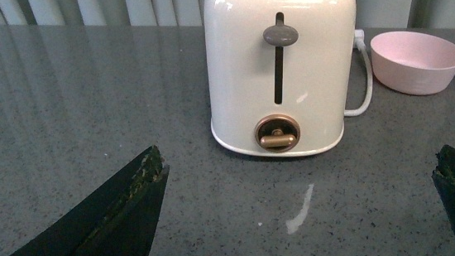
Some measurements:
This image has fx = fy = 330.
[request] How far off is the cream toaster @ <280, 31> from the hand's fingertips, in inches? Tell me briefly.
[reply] The gap between the jaw tips and the cream toaster @ <280, 31> is about 5.4in.
